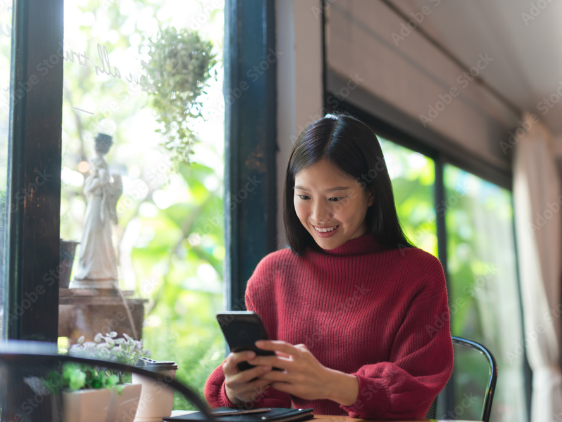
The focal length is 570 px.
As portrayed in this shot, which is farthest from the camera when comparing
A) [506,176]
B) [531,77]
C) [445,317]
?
[506,176]

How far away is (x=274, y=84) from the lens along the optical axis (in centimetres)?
208

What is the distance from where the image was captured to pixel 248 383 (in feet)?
3.60

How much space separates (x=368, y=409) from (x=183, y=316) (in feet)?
2.69

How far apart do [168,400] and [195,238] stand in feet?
2.40

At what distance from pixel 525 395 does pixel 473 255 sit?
1.58m

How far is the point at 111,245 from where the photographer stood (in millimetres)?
1481

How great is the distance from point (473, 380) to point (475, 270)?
86cm

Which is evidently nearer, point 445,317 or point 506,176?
point 445,317

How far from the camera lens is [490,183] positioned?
4917mm

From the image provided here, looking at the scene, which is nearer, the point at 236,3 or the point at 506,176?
the point at 236,3

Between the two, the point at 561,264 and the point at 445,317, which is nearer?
the point at 445,317

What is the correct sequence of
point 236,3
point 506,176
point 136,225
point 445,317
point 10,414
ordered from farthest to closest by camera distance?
point 506,176, point 236,3, point 136,225, point 445,317, point 10,414

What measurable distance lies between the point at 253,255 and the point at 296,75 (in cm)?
67

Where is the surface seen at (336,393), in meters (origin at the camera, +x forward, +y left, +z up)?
(1.07, -0.11, -0.35)

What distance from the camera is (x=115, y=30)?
61.0 inches

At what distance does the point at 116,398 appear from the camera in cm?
108

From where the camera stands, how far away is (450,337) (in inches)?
49.4

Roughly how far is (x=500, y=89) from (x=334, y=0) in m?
2.40

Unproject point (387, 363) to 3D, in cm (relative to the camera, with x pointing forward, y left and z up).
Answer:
(118, -22, -32)

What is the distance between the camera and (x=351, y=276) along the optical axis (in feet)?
4.62

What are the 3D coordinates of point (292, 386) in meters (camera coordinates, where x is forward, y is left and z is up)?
(1.04, -0.02, -0.32)

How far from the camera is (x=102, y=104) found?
58.3 inches
